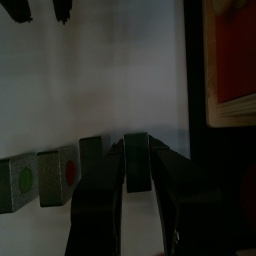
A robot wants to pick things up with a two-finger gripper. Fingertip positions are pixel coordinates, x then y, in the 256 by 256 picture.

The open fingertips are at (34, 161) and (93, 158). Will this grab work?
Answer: No

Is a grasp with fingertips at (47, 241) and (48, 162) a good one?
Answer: No

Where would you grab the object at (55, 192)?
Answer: [[41, 141], [88, 198]]

